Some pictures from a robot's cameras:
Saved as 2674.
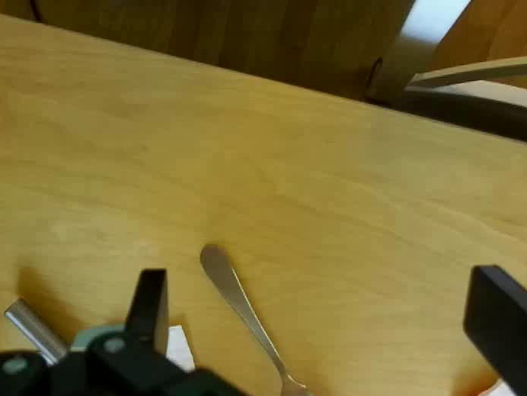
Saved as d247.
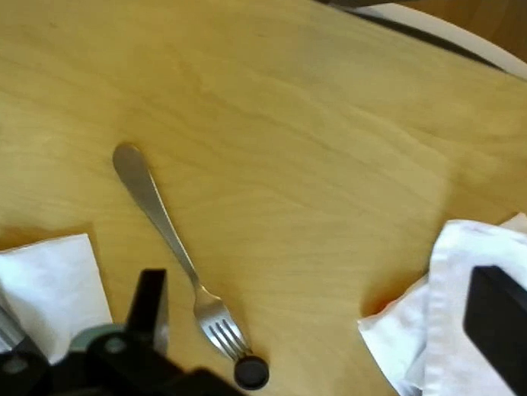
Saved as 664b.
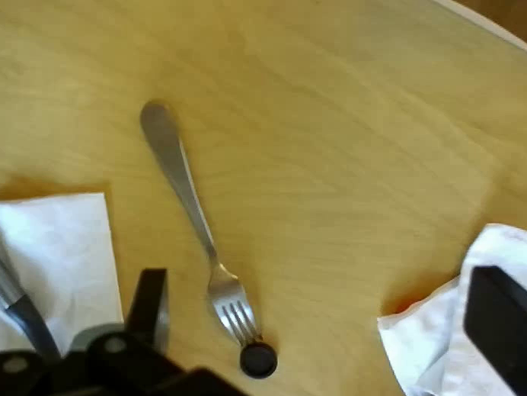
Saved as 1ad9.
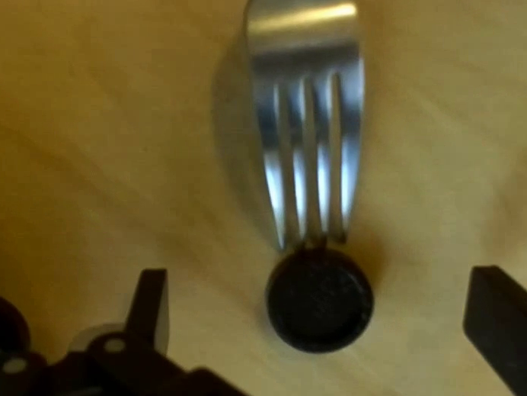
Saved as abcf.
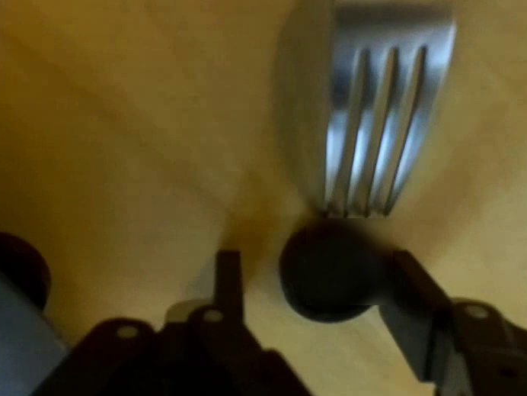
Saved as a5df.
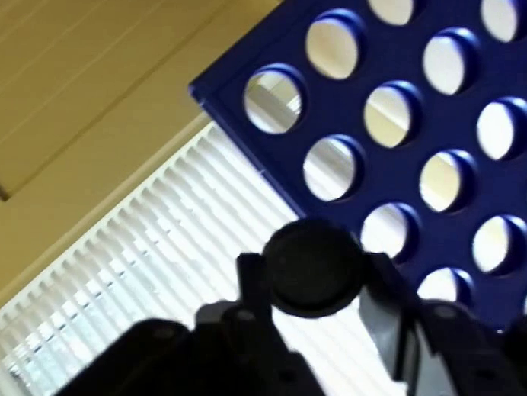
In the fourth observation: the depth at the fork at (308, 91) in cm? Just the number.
13.4

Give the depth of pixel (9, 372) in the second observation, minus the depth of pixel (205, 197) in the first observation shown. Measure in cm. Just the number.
-37.0

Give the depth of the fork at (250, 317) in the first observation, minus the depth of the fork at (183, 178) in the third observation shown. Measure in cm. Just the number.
7.1

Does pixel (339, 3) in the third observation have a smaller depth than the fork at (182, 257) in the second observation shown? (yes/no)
Yes

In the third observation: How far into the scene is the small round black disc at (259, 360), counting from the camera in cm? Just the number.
45.9

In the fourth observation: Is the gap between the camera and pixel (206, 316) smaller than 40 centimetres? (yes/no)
Yes

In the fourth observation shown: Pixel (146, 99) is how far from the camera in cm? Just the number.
15.0

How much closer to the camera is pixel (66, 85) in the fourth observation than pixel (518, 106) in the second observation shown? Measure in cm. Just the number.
28.9

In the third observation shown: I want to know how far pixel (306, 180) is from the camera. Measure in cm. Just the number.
42.2

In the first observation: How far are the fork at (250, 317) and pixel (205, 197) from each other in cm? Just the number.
11.2

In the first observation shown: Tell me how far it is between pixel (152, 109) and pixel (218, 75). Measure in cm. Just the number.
6.3

